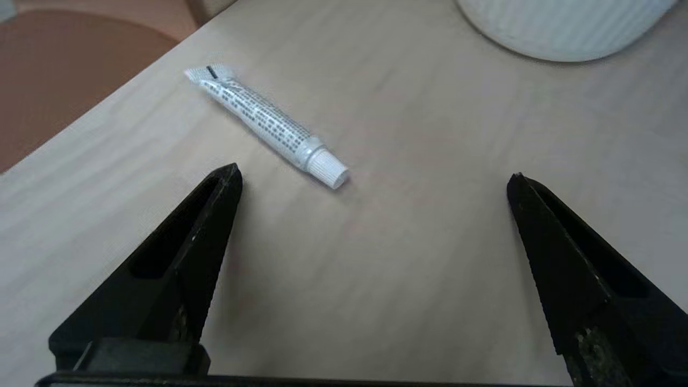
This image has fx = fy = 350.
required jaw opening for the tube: 14 mm
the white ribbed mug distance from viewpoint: 153 mm
